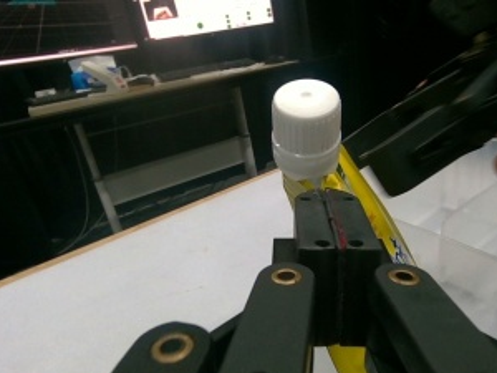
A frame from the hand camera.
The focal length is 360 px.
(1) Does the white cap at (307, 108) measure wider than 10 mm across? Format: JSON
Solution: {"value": true}
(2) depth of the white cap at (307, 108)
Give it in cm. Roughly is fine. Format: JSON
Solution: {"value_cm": 11}
